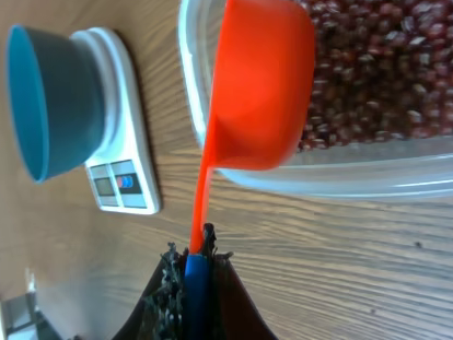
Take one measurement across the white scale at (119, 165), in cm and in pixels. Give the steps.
True size: about 21.1 cm
Edge pixels: (92, 29), (128, 212)
Size in pixels = sqrt((128 - 92)^2 + (212 - 29)^2) = 187 px
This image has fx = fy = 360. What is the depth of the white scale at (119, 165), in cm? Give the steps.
Depth = focal length * true size / size in pixels = 360 * 21.1 / 187 = 40.6 cm
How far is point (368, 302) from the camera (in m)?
0.205
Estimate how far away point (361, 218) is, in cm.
20.2
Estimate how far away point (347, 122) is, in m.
0.166
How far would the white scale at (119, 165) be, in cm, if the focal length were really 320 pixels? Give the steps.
Depth = focal length * true size / size in pixels = 320 * 21.1 / 187 = 36.1 cm
